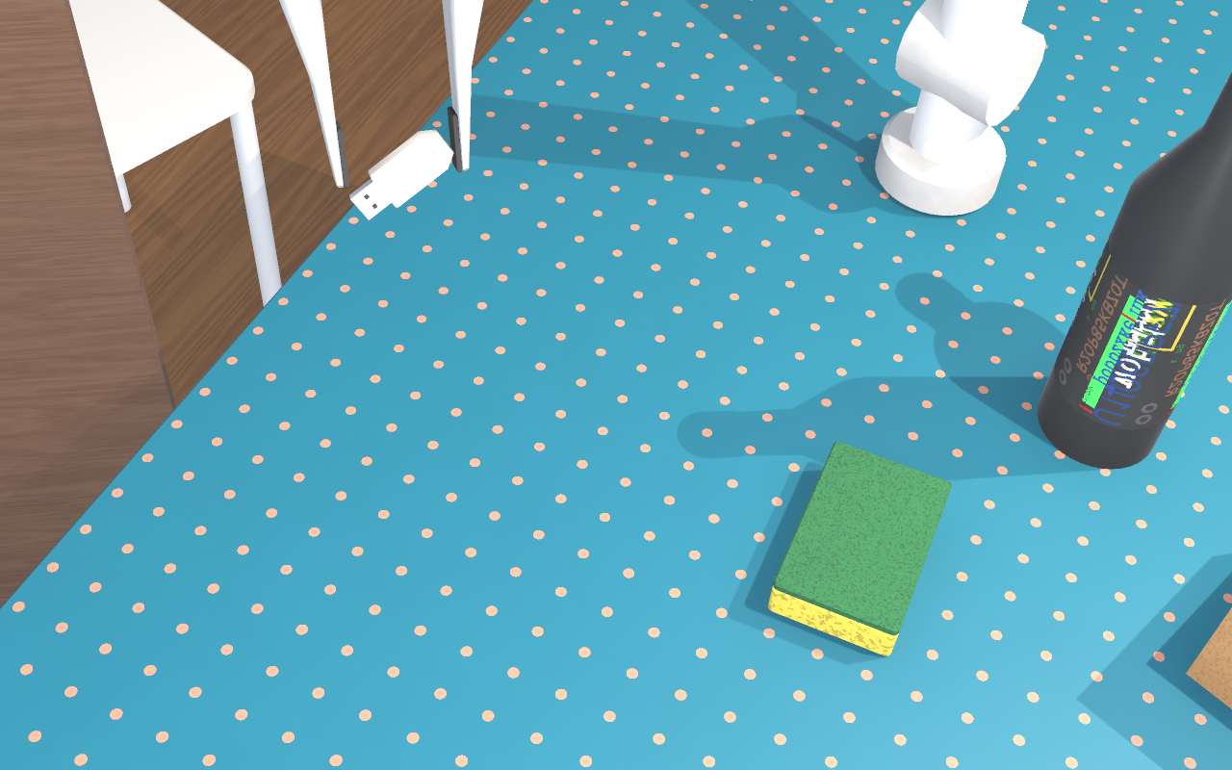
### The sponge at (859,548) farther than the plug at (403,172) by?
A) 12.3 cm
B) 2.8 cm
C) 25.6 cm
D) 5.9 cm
C

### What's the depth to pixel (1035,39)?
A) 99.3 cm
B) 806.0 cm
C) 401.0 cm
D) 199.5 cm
A

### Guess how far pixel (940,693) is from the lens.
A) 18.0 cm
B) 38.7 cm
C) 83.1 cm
C

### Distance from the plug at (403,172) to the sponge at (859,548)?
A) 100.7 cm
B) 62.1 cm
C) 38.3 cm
C

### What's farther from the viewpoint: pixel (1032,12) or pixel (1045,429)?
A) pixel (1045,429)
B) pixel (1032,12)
B

